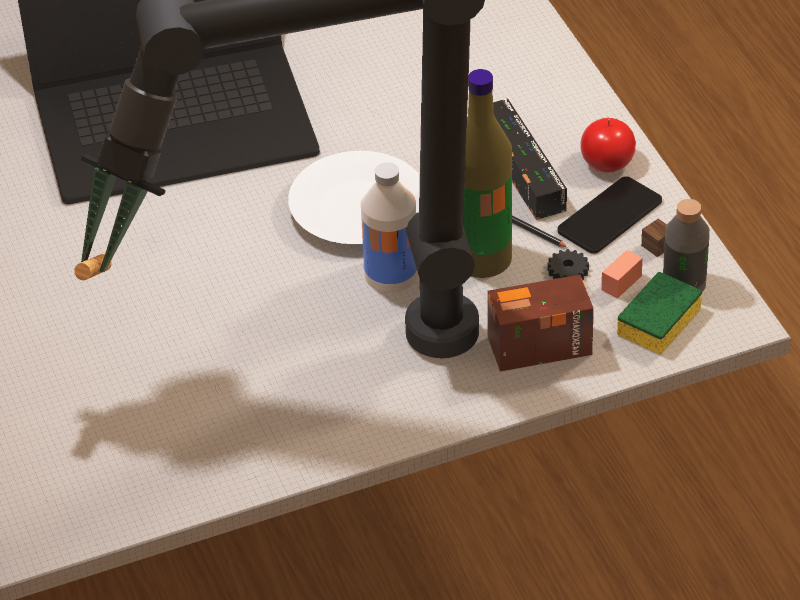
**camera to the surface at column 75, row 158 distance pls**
The surface at column 75, row 158 sits about 3.65 m away.

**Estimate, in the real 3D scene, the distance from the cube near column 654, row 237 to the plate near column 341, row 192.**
Estimated: 0.42 m.

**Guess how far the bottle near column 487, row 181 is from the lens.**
The depth is 3.37 m.

